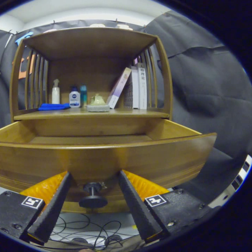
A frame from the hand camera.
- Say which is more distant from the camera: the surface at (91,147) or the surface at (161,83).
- The surface at (161,83)
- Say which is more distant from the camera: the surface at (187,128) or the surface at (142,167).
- The surface at (187,128)
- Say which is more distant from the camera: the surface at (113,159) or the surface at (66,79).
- The surface at (66,79)
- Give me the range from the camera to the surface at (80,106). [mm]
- 588 mm
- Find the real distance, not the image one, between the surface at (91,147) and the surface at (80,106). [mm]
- 535 mm
